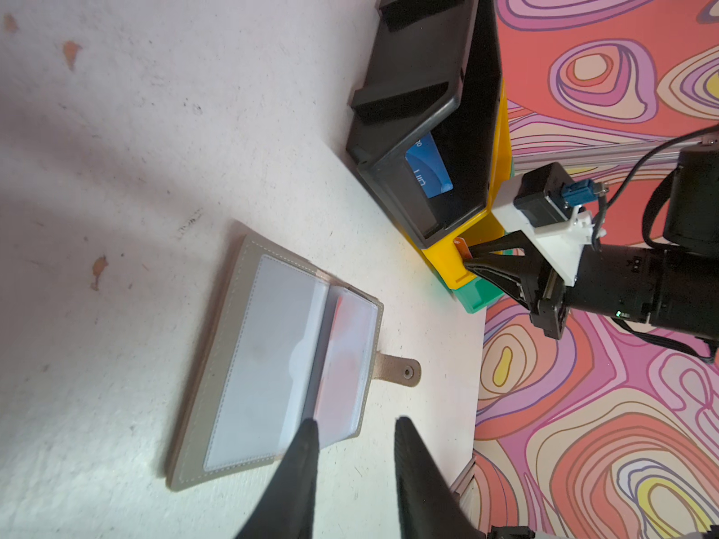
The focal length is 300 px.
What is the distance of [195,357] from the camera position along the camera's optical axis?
13.0 centimetres

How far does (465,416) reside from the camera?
618mm

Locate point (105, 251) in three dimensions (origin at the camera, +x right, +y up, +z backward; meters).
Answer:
(-0.086, 0.006, -0.100)

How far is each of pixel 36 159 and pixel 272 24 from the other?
0.12m

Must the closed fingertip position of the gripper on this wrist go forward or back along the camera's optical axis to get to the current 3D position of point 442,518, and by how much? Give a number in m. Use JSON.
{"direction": "back", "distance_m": 0.035}

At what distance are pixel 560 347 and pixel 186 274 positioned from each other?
81.5cm

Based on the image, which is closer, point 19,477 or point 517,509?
point 19,477

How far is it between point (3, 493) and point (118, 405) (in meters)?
0.03

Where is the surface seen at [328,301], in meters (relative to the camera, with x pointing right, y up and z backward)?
(-0.021, -0.020, -0.202)

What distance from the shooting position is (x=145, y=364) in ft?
0.37

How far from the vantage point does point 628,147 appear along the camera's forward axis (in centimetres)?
72.9

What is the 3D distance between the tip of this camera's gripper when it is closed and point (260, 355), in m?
0.08

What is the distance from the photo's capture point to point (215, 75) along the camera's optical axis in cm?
12.9

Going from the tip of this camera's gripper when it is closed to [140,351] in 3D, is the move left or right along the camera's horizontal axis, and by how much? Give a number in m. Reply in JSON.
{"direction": "left", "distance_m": 0.080}

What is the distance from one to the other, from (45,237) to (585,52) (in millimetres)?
771

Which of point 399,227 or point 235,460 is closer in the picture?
point 235,460

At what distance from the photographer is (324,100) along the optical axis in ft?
0.62

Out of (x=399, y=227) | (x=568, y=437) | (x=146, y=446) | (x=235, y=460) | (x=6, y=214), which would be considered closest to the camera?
(x=6, y=214)

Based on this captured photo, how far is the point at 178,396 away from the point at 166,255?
55 mm

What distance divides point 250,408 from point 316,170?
0.431ft

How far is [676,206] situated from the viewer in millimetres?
218

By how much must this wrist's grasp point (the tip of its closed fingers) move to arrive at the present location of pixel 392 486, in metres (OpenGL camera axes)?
(0.037, -0.164, -0.225)

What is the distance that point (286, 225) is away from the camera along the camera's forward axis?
169 millimetres

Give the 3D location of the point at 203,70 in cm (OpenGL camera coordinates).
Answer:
(-6.5, 7.8, -12.4)

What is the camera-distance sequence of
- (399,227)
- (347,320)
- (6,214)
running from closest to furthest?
(6,214)
(347,320)
(399,227)

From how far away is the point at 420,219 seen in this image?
24.3 cm
